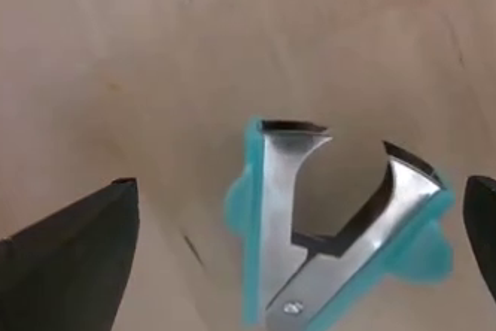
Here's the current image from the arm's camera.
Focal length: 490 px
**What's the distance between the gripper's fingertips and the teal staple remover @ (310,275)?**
2 cm

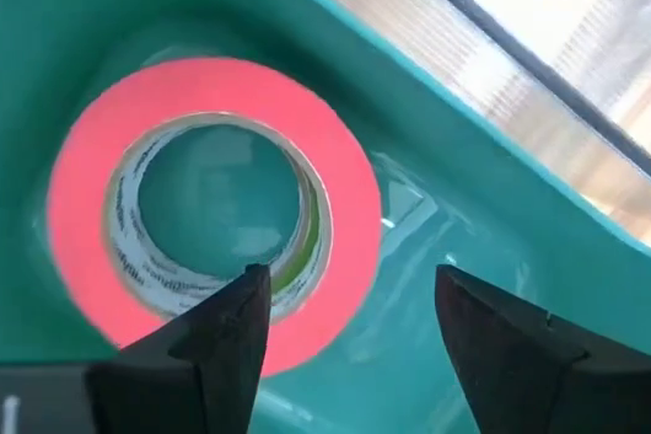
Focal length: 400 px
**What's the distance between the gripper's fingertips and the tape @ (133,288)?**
8 cm

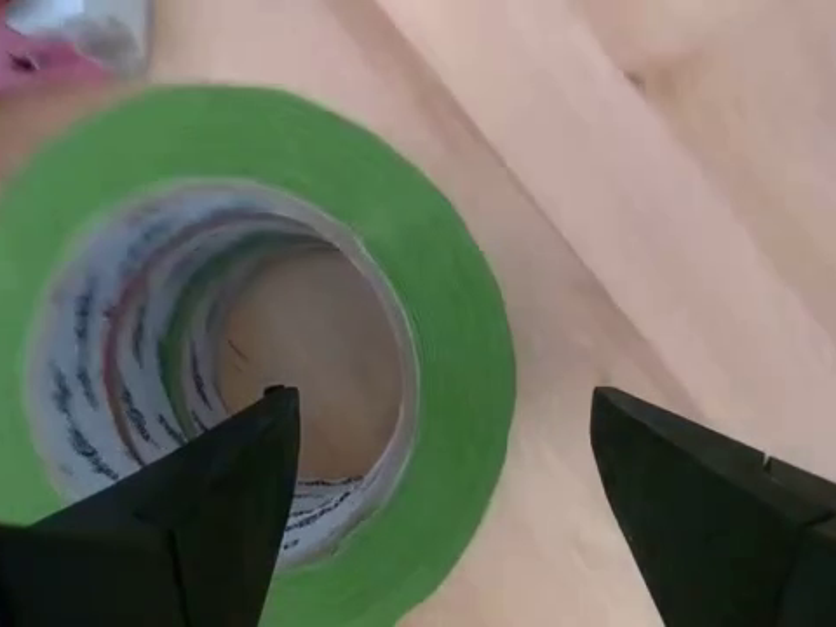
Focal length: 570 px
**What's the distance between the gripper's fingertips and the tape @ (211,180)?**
6 cm

